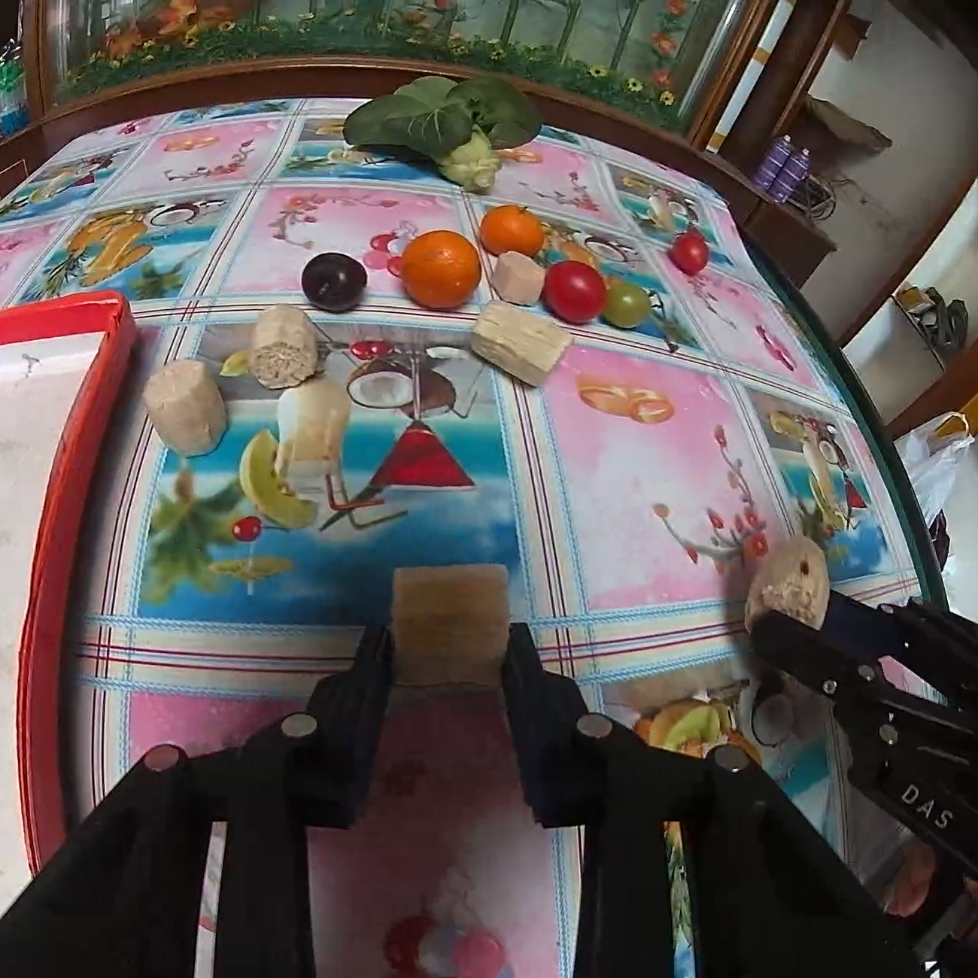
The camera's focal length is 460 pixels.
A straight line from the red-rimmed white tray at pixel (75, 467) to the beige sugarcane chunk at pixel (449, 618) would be 11 cm long.
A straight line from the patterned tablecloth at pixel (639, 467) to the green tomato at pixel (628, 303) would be 9 cm long.
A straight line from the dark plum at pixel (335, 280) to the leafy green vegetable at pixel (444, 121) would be 19 cm long.
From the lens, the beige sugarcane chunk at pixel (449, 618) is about 10 cm away.
